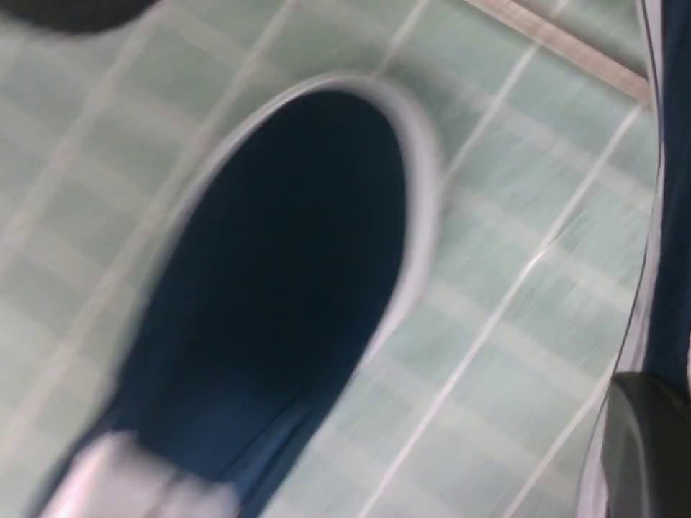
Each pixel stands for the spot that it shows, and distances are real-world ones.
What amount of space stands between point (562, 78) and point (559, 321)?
10.1 cm

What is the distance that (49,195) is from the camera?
0.322 meters

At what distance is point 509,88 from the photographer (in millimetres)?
272

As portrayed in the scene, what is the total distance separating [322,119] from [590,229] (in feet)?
0.383

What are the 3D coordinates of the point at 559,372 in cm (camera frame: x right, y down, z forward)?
(8.8, 4.6, 26.0)

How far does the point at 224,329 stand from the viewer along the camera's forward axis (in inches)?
8.65

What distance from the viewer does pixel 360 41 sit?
0.946 feet

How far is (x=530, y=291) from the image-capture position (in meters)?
0.266

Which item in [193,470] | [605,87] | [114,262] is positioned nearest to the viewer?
[193,470]

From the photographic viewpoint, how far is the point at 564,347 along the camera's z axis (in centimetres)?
26.0

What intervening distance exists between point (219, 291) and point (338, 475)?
10.8cm

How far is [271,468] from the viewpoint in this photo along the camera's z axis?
220 millimetres

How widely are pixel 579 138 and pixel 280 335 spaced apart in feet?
0.480

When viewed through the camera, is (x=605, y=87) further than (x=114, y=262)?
No

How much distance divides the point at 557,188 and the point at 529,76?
0.049 m

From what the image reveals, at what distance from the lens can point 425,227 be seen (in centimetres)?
27.6

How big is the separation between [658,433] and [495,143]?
20.2 centimetres

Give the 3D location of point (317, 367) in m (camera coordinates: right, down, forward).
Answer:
(-0.010, 0.037, 0.225)

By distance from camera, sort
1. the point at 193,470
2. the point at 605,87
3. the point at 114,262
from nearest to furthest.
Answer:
the point at 193,470 < the point at 605,87 < the point at 114,262

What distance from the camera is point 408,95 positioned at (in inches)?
10.95

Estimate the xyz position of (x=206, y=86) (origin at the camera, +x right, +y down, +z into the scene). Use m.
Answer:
(-0.062, -0.078, 0.304)

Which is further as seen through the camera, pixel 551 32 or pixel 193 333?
pixel 551 32

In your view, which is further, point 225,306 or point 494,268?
point 494,268
